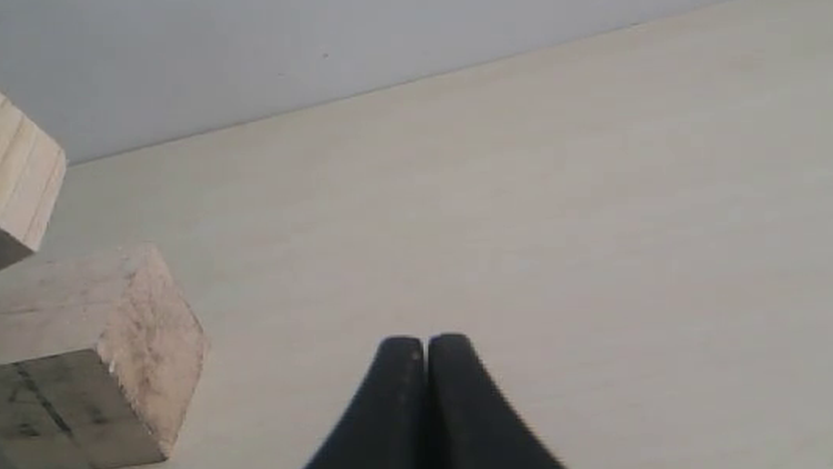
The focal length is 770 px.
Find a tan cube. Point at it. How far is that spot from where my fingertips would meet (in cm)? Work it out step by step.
Where the fingertips would meet: at (423, 396), depth ≈ 12.0 cm
Tan cube: at (80, 366), depth ≈ 34.9 cm
Forward = object depth - fingertip depth = 34.9 - 12.0 = 22.9 cm
Right of the fingertips ≈ -15.1 cm
Down from the fingertips ≈ 5.0 cm
Straight-line distance = sqrt(forward^2 + right^2 + down^2) = sqrt(22.9^2 + (-15.1)^2 + 5.0^2) = 27.9 cm
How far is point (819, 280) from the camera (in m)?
0.374
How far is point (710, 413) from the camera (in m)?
0.327
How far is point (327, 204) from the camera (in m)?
0.546
